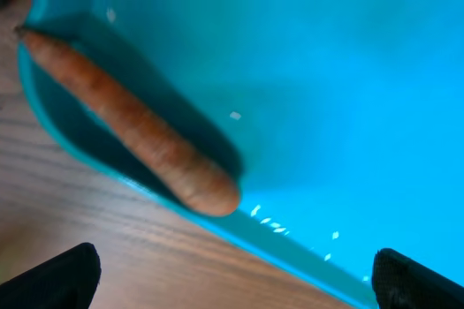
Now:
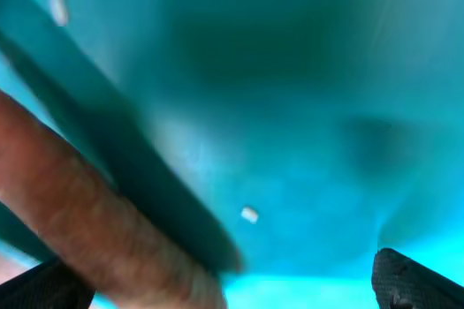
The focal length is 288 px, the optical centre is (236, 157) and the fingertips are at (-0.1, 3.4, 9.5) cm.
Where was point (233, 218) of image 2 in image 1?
[225, 120]
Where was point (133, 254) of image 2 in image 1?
[171, 139]
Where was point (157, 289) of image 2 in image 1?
[189, 160]
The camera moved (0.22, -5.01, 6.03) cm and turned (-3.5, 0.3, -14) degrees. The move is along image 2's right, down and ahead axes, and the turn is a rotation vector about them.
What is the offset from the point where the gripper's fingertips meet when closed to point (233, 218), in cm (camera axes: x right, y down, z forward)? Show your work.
Same point in image 1: (225, 120)
Lens distortion: small
Corrected for the turn = (225, 120) rotated by (3.5, -0.3, 14) degrees = (235, 100)
Shift in y = 100 - 218 = -118 px
Pixels from centre = 100 - 157 = -57 px
Depth = (focal length · move down - pixels from centre · move ahead) / shift = (288 · (-5.01) - (-57) · 6.03) / (-118) = (-1442.88 - (-343.71)) / (-118) = -1099.17 / (-118) = 9.3 cm
Right of the camera = (x - centre x) · depth / focal length = (233 - 236) · 9.3 / 288 = -0.1 cm
Down from the camera = (y - centre y) · depth / focal length = (218 - 157) · 9.3 / 288 = 2.0 cm
Offset = (right, down, depth) - fingertips = (-0.1, 2.0, 9.3) - (-0.1, 3.4, 9.5) = (0.0, -1.4, -0.2) cm
If I closed now, would that point be between the fingertips? maybe
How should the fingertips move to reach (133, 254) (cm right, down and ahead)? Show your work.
Same point in image 1: (171, 139)
Lens distortion: small
Corrected for the turn = (171, 139) rotated by (3.5, -0.3, 14) degrees = (177, 106)
Shift in y = 106 - 254 = -148 px
Pixels from centre = 106 - 157 = -51 px
Depth = (focal length · move down - pixels from centre · move ahead) / shift = (288 · (-5.01) - (-51) · 6.03) / (-148) = (-1442.88 - (-307.53)) / (-148) = -1135.35 / (-148) = 7.7 cm
Right of the camera = (x - centre x) · depth / focal length = (133 - 236) · 7.7 / 288 = -2.8 cm
Down from the camera = (y - centre y) · depth / focal length = (254 - 157) · 7.7 / 288 = 2.6 cm
Offset = (right, down, depth) - fingertips = (-2.8, 2.6, 7.7) - (-0.1, 3.4, 9.5) = (-2.7, -0.8, -1.8) cm
If I closed now, would that point be between the fingertips? maybe
